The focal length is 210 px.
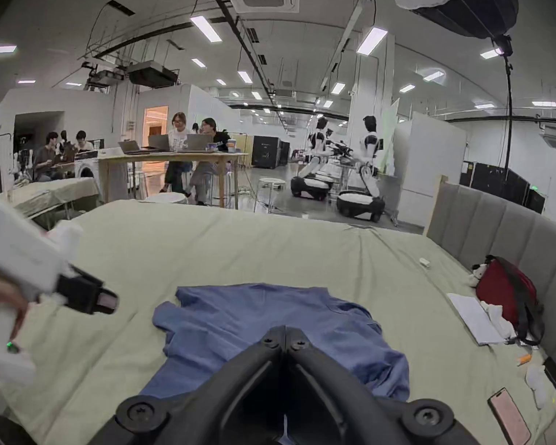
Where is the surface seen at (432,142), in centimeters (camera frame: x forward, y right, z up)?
(236.9, 224.9, 123.9)

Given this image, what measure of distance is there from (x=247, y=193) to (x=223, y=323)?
3.48 metres

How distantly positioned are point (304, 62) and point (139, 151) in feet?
22.56

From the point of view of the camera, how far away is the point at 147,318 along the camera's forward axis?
343mm

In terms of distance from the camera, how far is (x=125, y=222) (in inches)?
31.37

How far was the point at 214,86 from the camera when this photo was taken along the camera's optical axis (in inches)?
270.37

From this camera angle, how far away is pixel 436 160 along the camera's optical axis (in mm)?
2427

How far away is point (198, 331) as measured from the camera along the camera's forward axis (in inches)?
12.97

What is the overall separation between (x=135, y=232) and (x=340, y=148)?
2.73 m

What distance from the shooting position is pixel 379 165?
3066mm

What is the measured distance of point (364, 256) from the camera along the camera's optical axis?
71.5 cm

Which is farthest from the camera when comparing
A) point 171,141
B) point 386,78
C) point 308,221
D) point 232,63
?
point 232,63

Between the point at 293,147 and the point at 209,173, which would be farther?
the point at 293,147

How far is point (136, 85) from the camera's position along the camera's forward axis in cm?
529.3

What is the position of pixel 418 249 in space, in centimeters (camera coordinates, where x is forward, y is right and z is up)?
(81.7, 65.9, -11.6)

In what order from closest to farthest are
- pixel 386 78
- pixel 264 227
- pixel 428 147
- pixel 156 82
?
pixel 264 227 → pixel 428 147 → pixel 386 78 → pixel 156 82

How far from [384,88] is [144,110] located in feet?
25.70

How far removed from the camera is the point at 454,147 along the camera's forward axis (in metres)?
2.26

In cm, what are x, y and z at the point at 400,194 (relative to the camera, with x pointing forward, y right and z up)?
(276.9, 184.9, 45.3)

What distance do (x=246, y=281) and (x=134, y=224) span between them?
0.64 m

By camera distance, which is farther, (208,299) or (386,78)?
(386,78)

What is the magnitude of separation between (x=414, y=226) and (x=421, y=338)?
310.9 cm

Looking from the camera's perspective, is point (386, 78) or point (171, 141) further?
point (386, 78)
